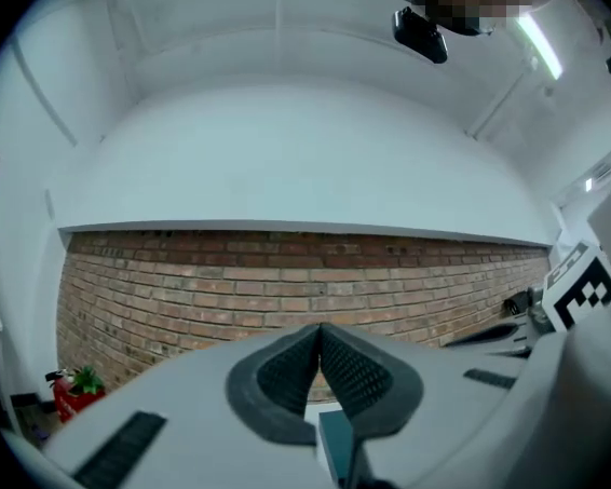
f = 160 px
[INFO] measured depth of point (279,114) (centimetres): 81.1
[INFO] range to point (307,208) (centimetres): 58.5
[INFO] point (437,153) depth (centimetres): 83.6
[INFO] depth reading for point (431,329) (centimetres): 57.0
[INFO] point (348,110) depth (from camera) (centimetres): 89.1
